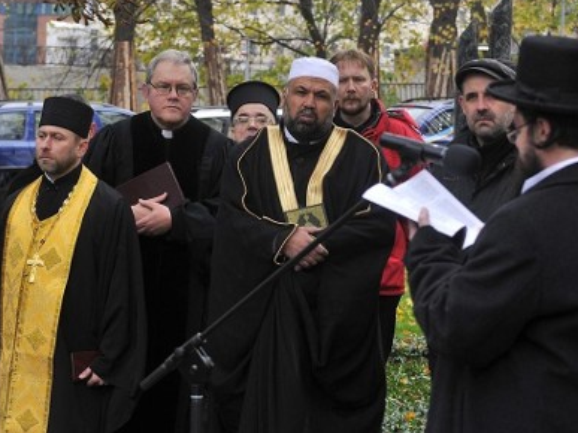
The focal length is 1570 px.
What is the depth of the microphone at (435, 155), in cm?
477.0
